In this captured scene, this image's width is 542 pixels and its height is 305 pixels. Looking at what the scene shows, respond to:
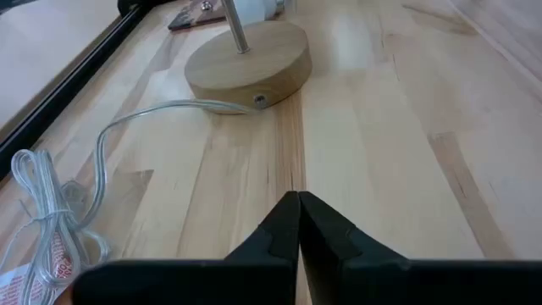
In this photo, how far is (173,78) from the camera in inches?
14.50

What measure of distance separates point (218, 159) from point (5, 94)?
46.9 cm

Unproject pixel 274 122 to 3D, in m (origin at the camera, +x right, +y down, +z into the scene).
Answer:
(0.001, -0.031, 0.258)

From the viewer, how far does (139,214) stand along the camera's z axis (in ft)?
0.727

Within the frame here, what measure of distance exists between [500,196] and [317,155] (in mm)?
119

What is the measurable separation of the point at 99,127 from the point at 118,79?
0.115 metres

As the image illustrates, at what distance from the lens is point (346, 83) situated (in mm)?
272

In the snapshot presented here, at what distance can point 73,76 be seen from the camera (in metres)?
0.416

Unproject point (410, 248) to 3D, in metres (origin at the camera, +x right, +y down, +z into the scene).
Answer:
(0.079, 0.054, 0.157)

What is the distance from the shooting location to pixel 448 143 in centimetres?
19.8

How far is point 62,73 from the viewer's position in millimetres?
470

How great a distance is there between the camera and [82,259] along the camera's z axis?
19.3 cm

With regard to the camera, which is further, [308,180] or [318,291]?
[308,180]

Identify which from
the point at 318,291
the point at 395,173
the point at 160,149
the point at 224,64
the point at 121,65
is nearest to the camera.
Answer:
the point at 318,291

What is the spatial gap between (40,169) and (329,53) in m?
0.303

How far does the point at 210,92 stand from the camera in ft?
0.890

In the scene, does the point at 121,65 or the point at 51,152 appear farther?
the point at 121,65
